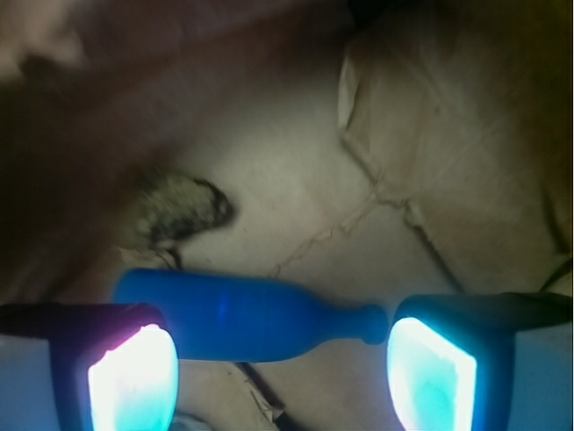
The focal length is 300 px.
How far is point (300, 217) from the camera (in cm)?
13.6
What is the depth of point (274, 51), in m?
0.13
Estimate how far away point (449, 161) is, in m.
0.13
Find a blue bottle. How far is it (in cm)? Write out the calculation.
Location: (221, 318)
Opposite edges: (246, 361), (254, 279)
Apparent size = √((254 − 246)² + (361 − 279)²) = 82 px
True size ≈ 3.1 cm
Depth = focal length × true size / apparent size = 300 × 3.1 / 82 = 11.3 cm
